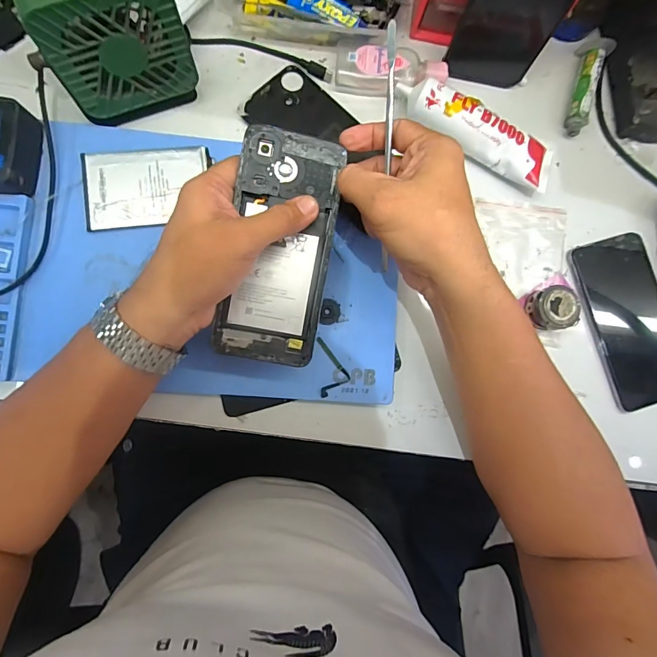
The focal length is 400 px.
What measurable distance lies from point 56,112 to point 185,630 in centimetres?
41.1

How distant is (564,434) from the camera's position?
28.3 cm

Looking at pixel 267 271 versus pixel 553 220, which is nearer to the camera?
pixel 267 271

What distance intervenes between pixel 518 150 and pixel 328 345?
24.4cm

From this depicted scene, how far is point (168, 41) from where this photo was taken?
301mm

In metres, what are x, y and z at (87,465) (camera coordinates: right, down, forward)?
(-0.181, 0.103, 0.304)

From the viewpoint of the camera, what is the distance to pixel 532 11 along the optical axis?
0.413 m

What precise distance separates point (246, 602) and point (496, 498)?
0.678 ft

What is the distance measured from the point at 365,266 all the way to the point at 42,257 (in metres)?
0.268

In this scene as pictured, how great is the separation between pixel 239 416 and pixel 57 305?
174mm

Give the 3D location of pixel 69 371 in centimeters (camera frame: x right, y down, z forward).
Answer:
(-17.6, 2.9, 27.5)

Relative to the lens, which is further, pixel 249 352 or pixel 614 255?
pixel 614 255

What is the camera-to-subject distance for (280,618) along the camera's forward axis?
268mm

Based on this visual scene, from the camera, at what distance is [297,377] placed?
0.344 meters

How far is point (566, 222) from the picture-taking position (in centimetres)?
38.7

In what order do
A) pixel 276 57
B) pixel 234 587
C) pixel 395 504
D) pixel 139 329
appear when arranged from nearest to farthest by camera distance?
pixel 139 329, pixel 234 587, pixel 276 57, pixel 395 504

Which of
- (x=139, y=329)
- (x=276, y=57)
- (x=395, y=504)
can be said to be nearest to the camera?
(x=139, y=329)

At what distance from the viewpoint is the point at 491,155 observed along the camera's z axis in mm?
364

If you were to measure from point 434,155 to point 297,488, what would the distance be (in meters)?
0.352

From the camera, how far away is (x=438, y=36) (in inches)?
14.98

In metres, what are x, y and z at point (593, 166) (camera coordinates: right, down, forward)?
(0.259, -0.158, 0.395)

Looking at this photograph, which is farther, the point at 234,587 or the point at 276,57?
the point at 276,57

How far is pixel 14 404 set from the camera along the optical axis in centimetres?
27.9
